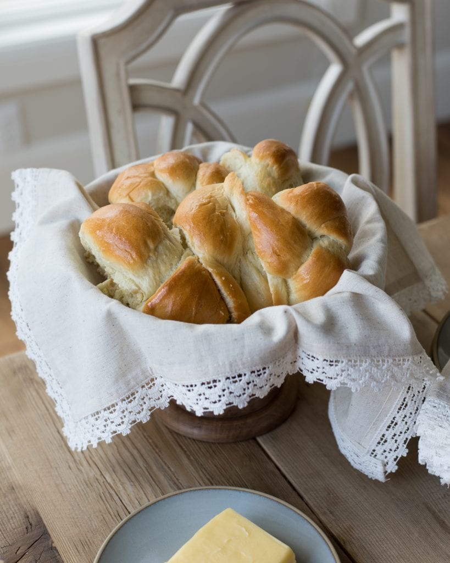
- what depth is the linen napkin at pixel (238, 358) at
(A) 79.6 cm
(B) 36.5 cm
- (A)
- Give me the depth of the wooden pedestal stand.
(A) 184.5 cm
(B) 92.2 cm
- (B)
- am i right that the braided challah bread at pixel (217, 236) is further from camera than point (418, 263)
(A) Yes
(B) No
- (B)
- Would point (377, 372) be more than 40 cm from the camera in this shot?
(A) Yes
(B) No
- (A)
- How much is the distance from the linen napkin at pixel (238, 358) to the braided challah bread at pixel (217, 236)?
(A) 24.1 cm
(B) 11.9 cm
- (B)
